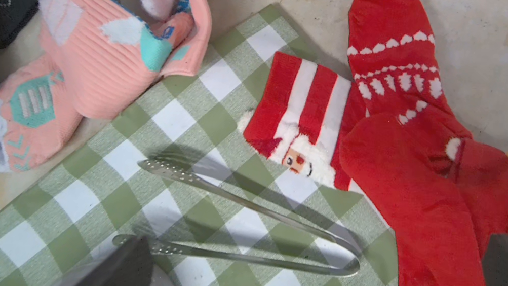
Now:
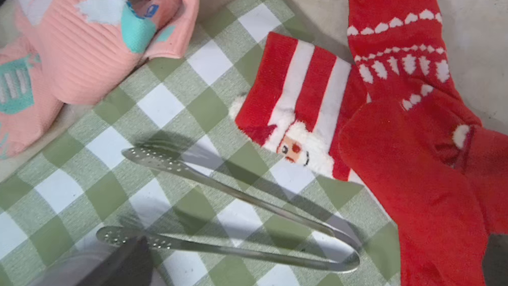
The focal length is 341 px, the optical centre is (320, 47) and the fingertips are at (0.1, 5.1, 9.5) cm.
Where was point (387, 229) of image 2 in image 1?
[385, 236]
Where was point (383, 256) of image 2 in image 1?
[381, 262]
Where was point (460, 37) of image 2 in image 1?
[451, 56]
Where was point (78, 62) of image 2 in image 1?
[100, 79]
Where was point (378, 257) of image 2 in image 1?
[377, 263]
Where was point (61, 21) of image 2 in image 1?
[85, 41]
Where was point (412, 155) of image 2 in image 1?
[408, 166]
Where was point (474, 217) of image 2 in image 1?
[465, 224]
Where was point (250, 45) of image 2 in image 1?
[258, 64]
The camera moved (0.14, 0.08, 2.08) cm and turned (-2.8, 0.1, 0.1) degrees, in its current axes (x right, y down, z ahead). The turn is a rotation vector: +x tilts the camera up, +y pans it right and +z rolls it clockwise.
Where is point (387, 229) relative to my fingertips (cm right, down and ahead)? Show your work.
Match in image 1: (385, 236)
Lens distortion: small
With the camera's turn undone = (385, 236) rotated by (2.8, -0.1, -0.1) degrees = (383, 215)
Shift in y = 215 − 229 = -14 px
Pixels from centre = 215 − 47 = 168 px
Depth = (focal length × move down − pixels from centre × move ahead) / shift = (341 × 0.08 − 168 × 2.08) / (-14) = (27.28 − 349.44) / (-14) = -322.16 / (-14) = 23.0 cm
Right of the camera ≈ 4.5 cm
Down from the camera ≈ 11.4 cm
From the fingertips = (right, down, depth) − fingertips = (4.5, 11.4, 23.0) − (0.1, 5.1, 9.5) = (4.4, 6.3, 13.5) cm
Is that point where the fingertips would close? no
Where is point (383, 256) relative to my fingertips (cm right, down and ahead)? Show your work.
Match in image 1: (381, 262)
Lens distortion: small
With the camera's turn undone = (381, 262) rotated by (2.8, -0.1, -0.1) degrees = (379, 239)
Shift in y = 239 − 256 = -17 px
Pixels from centre = 239 − 47 = 192 px
Depth = (focal length × move down − pixels from centre × move ahead) / shift = (341 × 0.08 − 192 × 2.08) / (-17) = (27.28 − 399.36) / (-17) = -372.08 / (-17) = 21.9 cm
Right of the camera ≈ 4.0 cm
Down from the camera ≈ 12.5 cm
From the fingertips = (right, down, depth) − fingertips = (4.0, 12.5, 21.9) − (0.1, 5.1, 9.5) = (3.9, 7.4, 12.4) cm
Is that point where the fingertips would close? no
